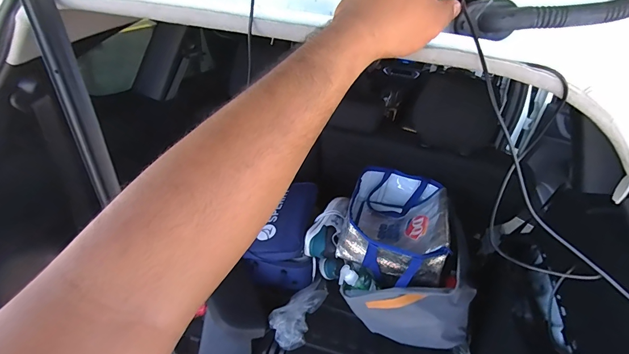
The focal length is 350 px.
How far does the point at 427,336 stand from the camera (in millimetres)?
910

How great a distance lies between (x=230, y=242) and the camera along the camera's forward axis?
22.5cm

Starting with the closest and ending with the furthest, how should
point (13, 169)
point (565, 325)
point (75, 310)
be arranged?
point (75, 310), point (13, 169), point (565, 325)

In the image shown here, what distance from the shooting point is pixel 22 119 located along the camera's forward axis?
2.167 ft

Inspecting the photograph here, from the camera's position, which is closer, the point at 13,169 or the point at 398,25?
the point at 398,25

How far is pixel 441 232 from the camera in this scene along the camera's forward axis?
90.5 cm

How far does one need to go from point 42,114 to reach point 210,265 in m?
0.68

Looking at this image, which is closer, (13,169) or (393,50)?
(393,50)

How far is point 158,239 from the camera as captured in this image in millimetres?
201

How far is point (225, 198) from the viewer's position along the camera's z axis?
21.7 centimetres

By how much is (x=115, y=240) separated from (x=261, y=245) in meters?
0.85

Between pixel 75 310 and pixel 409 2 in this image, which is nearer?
pixel 75 310

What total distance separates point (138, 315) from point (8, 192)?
2.449 feet

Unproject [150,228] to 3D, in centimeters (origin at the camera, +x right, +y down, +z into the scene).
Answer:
(-9.5, 3.0, 20.1)

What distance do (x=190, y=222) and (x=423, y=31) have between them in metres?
0.23

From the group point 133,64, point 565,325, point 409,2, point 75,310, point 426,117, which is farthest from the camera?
point 133,64

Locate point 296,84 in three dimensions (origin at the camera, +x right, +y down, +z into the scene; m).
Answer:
(-0.013, -0.066, 0.247)

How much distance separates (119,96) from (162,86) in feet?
0.47

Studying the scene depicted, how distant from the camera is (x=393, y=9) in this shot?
0.892 ft

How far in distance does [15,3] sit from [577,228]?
1226 mm

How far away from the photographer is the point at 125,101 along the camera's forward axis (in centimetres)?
120.9

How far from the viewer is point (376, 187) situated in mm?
1158

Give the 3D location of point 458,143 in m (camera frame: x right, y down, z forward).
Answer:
(0.435, -0.102, 1.049)
